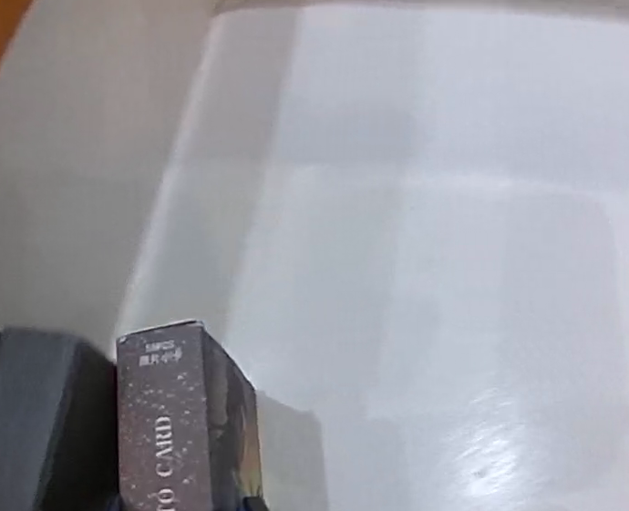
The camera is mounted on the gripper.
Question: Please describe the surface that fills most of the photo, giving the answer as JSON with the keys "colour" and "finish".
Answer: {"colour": "white", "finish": "glossy"}

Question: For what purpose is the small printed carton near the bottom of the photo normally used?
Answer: Holding cards

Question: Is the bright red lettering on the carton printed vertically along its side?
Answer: The large lettering does run along the side of the carton, but it is pale rather than bright red.

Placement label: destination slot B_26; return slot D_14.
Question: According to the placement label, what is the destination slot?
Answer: The destination slot is B_26.

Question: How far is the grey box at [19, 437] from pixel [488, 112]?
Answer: roughly 0.197 meters

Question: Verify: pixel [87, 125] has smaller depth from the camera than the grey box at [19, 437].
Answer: no

